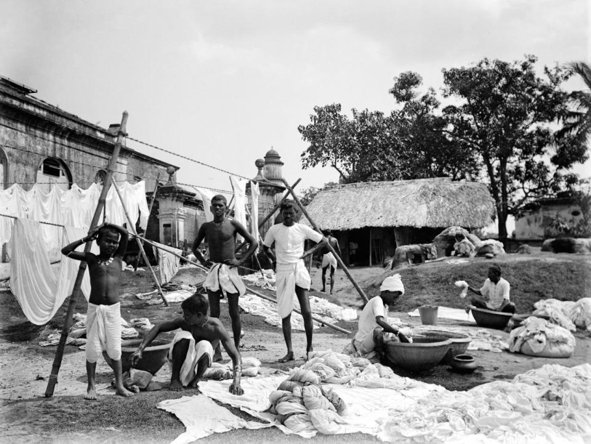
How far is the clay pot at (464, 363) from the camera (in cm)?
485.2
